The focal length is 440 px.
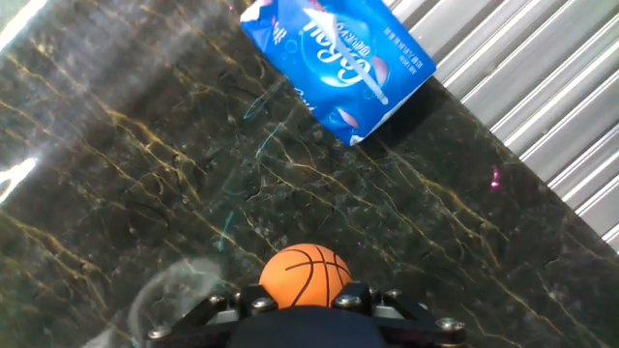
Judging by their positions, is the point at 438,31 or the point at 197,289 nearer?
the point at 438,31

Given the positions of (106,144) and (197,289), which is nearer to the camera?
(106,144)

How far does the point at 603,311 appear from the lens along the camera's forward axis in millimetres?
433

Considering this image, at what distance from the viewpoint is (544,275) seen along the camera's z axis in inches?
16.83

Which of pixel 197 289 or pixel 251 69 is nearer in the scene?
pixel 251 69

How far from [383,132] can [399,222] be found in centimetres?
8.9

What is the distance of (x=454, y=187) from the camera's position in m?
0.412

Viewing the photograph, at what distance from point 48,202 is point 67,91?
0.109 metres

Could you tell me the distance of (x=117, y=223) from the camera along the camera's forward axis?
1.394 feet

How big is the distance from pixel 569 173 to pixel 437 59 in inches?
6.49

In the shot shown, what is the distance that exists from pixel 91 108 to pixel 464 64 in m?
0.341

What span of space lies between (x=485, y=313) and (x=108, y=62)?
0.429m

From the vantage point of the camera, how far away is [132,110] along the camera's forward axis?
40.2 cm

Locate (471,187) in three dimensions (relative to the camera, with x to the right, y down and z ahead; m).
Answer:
(0.150, 0.016, 0.412)

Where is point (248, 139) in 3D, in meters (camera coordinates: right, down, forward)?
(-0.060, -0.028, 0.406)

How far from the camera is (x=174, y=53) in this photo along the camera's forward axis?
391mm

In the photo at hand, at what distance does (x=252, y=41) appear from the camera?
15.30 inches

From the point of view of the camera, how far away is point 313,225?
16.62 inches

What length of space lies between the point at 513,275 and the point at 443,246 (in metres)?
0.075

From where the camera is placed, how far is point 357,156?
1.338ft

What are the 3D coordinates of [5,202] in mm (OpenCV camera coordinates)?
(-296, 31, 422)
